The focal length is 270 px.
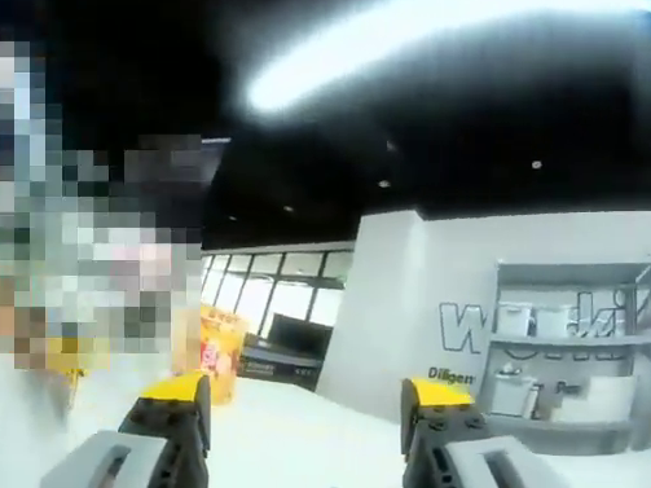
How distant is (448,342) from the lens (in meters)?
2.322

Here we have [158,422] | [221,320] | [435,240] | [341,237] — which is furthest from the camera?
[341,237]

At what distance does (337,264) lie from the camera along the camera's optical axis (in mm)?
4316

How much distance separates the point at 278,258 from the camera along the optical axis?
5134mm

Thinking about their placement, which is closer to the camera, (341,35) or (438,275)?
(341,35)

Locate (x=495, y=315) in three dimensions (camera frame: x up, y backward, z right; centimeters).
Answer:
(-50.1, -166.0, 123.5)

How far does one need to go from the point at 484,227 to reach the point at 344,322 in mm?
1868

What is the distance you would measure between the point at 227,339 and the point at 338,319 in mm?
2501

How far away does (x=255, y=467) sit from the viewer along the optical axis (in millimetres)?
325

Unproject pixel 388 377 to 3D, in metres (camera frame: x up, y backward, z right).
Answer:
(-1.321, -2.454, 0.651)

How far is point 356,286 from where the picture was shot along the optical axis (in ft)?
10.086

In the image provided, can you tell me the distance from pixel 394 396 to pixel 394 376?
216mm

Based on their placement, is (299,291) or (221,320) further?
(299,291)

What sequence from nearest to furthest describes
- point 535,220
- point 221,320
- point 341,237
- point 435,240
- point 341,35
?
point 221,320 < point 341,35 < point 535,220 < point 435,240 < point 341,237

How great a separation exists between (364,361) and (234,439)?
8.048 feet

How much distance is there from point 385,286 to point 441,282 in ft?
2.024

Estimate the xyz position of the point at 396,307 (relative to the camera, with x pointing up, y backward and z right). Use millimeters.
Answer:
(-647, -2699, 737)

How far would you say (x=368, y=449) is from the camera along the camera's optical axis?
1.738ft

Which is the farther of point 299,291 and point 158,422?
point 299,291

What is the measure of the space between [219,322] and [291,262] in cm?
432.7

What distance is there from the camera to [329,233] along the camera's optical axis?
4248mm

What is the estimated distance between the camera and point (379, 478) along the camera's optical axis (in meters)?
0.375

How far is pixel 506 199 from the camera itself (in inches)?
94.87
